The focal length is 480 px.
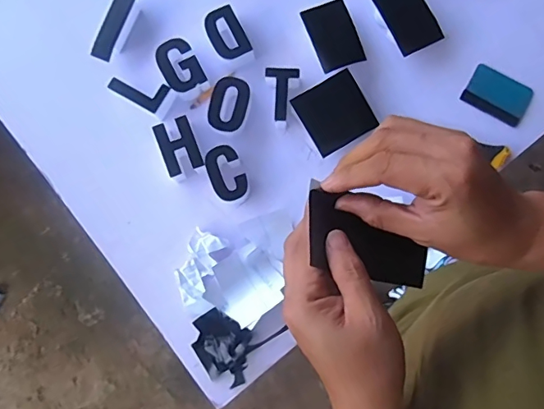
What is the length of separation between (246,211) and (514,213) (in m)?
0.460

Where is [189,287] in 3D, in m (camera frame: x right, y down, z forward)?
(-0.117, 0.119, 0.706)

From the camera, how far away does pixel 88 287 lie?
145.3cm

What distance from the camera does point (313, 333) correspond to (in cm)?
31.0

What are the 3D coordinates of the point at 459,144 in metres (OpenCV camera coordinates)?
(0.121, -0.039, 0.300)

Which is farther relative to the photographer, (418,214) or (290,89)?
(290,89)

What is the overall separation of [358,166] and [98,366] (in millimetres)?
1346

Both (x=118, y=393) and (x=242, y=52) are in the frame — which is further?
(x=118, y=393)

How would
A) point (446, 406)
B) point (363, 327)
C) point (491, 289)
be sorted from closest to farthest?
point (363, 327)
point (446, 406)
point (491, 289)

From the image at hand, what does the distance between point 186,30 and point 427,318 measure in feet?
1.911

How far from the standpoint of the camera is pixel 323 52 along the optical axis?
2.391 ft

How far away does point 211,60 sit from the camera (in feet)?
2.502

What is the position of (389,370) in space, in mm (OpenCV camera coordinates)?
(76, 106, 305)

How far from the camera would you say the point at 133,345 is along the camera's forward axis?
4.692 feet

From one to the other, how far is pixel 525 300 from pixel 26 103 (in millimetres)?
761

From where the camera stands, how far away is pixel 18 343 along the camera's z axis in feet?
4.778

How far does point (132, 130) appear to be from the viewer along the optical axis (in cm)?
78.8

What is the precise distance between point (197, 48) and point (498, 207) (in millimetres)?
591

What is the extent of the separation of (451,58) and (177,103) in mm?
440

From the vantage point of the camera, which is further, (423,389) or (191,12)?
(191,12)

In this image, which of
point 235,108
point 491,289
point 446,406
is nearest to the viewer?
point 446,406

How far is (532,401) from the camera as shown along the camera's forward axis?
28.9 cm

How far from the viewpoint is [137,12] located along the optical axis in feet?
2.565
